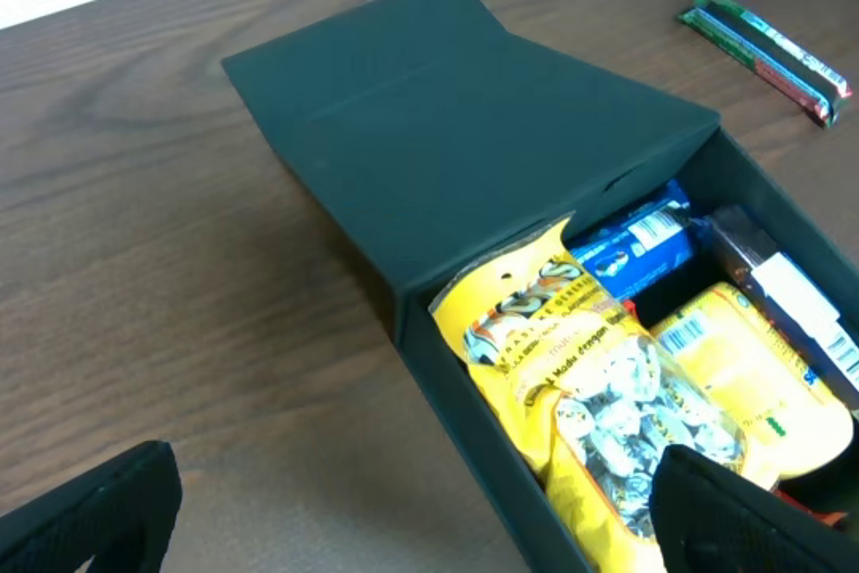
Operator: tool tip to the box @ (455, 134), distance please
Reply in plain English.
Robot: Distance is 23.9 centimeters.
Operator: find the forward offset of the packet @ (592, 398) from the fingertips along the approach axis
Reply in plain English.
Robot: Looks like 10.9 centimeters.
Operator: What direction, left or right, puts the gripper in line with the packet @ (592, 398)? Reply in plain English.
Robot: The packet @ (592, 398)? right.
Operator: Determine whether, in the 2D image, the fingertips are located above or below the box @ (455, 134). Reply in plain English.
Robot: The fingertips appear below the box @ (455, 134) in the 2D image.
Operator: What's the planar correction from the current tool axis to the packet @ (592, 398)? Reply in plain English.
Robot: Go 7.9 centimeters to the right and 7.0 centimeters down.
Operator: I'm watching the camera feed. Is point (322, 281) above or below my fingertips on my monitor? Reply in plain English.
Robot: Point (322, 281) appears above the fingertips in the picture.
